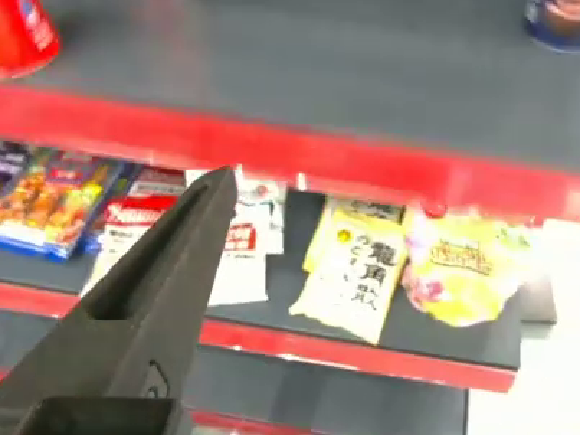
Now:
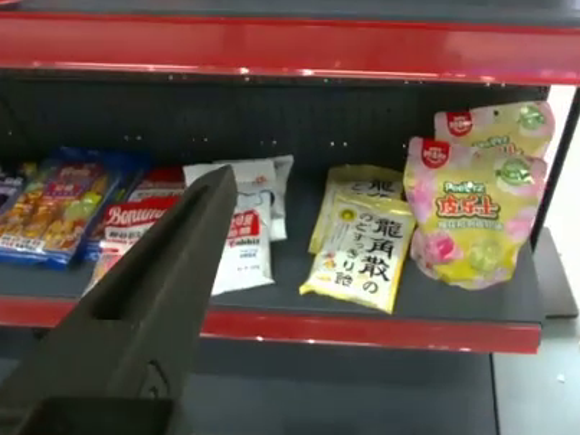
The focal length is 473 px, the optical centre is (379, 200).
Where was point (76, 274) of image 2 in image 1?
[76, 266]
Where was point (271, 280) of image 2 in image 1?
[264, 296]
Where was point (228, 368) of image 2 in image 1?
hidden
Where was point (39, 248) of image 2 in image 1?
[40, 240]
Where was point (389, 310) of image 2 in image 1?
[374, 339]
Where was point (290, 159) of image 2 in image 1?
hidden
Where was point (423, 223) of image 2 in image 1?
[417, 265]
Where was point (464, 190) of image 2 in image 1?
[460, 245]
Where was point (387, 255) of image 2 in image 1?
[378, 284]
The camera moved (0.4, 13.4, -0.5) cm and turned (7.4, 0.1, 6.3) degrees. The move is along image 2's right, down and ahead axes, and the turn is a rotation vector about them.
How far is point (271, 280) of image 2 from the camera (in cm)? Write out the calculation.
In image 1: (264, 296)
Lens distortion: small
With the camera's turn undone = (264, 296) rotated by (-7.4, -0.1, -6.3) degrees = (274, 374)
Disparity in y = 374 - 280 = 94 px
Pixels from centre = 374 - 200 = 174 px
Depth = (focal length * move down - pixels from centre * move ahead) / disparity = (473 * 13.4 - 174 * (-0.5)) / 94 = (6338.2 - (-87)) / 94 = 6425.2 / 94 = 68.4 cm
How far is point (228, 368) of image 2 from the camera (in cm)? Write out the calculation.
In image 1: hidden, so can't triangulate
Depth ≈ 100.7 cm
